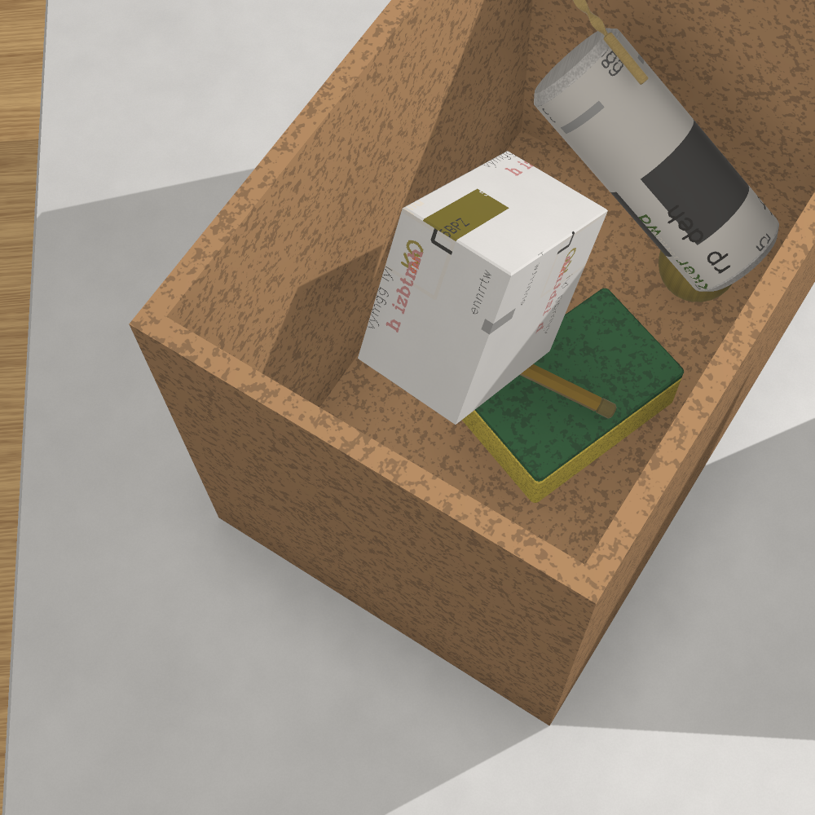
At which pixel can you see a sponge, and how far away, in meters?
(562, 427), 0.677 meters

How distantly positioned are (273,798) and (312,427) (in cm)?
24.4

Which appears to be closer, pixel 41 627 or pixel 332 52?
pixel 41 627

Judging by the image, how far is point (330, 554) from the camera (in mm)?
626

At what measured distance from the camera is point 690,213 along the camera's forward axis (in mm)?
652

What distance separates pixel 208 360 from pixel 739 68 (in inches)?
12.25

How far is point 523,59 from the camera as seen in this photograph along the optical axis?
0.730 m

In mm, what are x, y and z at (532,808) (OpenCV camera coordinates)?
(60, 191, 642)

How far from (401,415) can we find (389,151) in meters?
0.158

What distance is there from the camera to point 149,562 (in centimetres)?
69.7

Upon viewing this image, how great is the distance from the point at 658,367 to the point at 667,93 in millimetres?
137

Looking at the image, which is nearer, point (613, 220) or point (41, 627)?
point (41, 627)

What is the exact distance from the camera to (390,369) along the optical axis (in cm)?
62.3

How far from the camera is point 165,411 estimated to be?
73.1 cm

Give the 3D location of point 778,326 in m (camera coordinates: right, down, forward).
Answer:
(0.171, -0.037, 0.622)

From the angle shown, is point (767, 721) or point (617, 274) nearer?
point (767, 721)

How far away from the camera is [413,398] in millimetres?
727

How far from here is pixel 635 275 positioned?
0.754 metres
